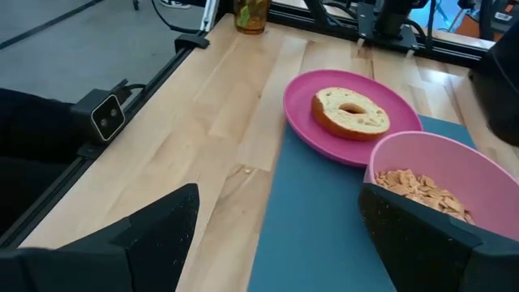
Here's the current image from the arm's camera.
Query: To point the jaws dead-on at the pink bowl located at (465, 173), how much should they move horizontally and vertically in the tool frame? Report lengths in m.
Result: Move the gripper 0.219 m to the right and 0.071 m down.
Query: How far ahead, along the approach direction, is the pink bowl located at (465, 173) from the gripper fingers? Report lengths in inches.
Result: Approx. 6.4 in.
